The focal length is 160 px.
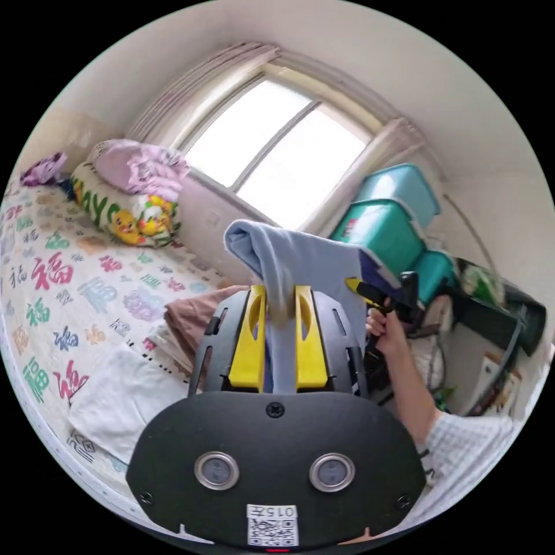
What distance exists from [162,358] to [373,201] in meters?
1.199

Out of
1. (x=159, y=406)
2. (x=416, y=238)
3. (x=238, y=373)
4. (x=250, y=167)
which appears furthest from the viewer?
(x=250, y=167)

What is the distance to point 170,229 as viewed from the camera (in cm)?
96.6

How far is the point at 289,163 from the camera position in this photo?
1.227m

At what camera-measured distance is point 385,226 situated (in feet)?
2.184

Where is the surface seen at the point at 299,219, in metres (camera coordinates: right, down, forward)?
(0.173, -0.534, 1.322)

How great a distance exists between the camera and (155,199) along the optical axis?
693 mm

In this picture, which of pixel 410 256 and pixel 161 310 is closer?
pixel 161 310

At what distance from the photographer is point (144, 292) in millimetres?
551

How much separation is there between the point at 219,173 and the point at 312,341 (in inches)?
66.46

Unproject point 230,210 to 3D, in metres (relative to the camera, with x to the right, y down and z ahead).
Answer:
(-0.382, -0.562, 1.169)

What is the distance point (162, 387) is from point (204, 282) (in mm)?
752

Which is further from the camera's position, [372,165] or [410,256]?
[372,165]

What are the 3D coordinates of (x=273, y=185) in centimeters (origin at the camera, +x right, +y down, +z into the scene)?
(-5.1, -85.7, 128.4)

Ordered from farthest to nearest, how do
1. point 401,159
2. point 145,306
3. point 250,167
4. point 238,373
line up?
point 250,167, point 401,159, point 145,306, point 238,373

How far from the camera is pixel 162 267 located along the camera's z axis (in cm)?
78.7

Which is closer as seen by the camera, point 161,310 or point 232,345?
point 232,345

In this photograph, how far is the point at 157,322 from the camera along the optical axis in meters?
0.483

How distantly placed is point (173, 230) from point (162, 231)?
0.540 ft

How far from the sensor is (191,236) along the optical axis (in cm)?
118.7

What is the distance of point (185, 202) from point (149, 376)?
4.179ft

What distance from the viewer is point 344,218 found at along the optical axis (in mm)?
1012

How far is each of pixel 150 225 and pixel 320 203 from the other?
1104 mm
